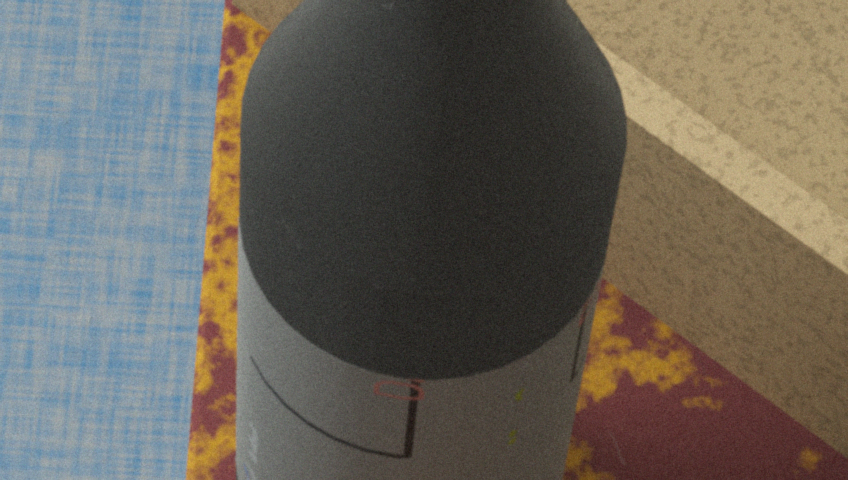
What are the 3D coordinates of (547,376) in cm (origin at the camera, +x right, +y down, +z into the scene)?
(2.5, 2.8, 71.3)

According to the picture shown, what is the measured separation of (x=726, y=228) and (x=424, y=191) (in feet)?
0.613

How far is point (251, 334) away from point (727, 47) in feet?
0.764

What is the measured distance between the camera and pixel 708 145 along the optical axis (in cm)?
81.2

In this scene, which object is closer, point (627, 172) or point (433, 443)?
point (433, 443)

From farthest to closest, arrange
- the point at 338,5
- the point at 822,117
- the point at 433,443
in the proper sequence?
the point at 822,117
the point at 433,443
the point at 338,5

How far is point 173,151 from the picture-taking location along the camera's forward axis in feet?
6.099

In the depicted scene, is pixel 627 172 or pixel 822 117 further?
pixel 822 117

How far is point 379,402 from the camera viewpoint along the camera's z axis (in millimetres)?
702

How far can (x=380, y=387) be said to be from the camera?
27.44 inches

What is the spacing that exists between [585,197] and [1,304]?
117.0 centimetres

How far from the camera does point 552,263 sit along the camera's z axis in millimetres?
667

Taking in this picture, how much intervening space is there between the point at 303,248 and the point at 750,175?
17.4 cm

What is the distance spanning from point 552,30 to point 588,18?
273 mm

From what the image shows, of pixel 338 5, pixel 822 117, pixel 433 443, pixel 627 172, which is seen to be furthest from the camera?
pixel 822 117

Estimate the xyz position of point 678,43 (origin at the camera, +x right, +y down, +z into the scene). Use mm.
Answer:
(67, -52, 912)

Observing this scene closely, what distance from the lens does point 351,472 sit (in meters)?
0.733

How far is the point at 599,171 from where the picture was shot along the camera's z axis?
26.27 inches

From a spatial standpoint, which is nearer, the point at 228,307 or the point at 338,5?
the point at 338,5

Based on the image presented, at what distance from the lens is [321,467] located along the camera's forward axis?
73.8 cm

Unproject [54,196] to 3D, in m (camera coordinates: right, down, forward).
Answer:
(-0.196, -0.023, 1.841)

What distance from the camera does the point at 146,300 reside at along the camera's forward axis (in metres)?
1.813

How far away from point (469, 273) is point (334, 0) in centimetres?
5.8
